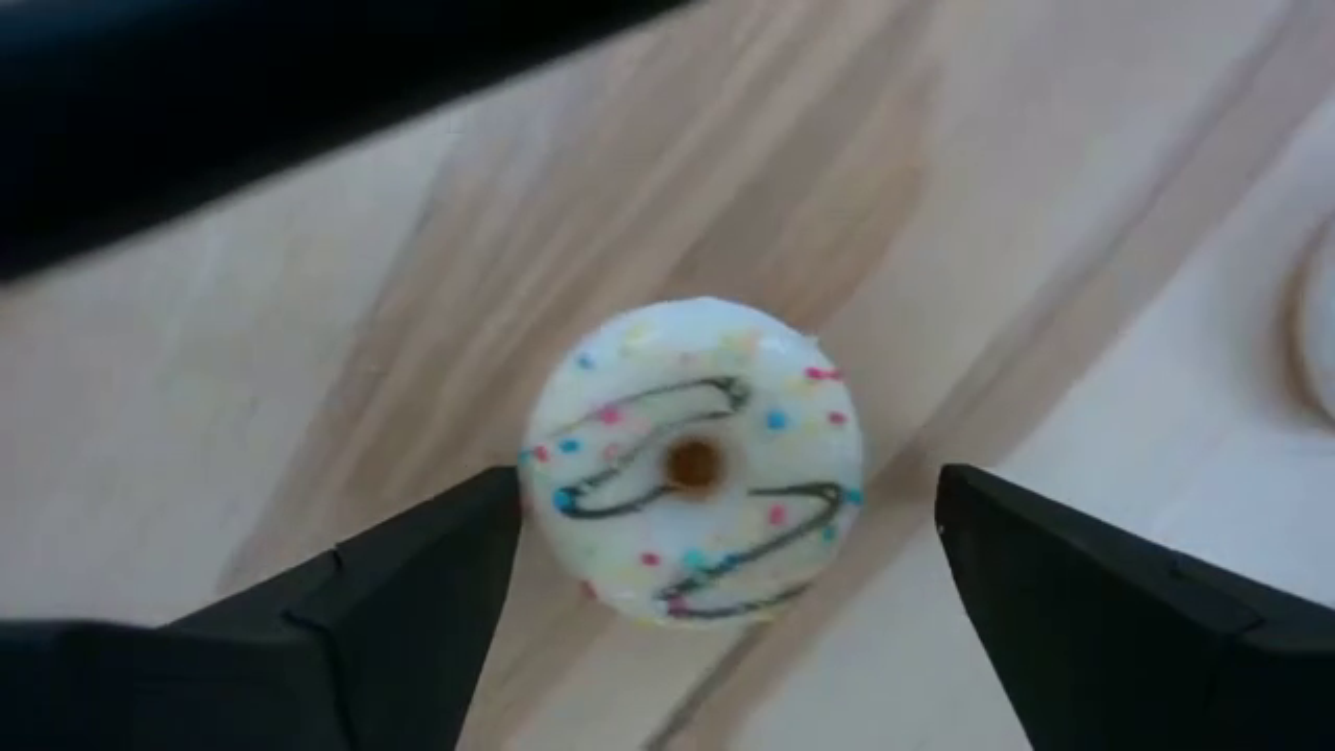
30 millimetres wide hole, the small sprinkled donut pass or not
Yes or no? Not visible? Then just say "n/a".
no

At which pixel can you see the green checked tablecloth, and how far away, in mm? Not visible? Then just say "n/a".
n/a

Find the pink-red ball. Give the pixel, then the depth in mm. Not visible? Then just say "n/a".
n/a

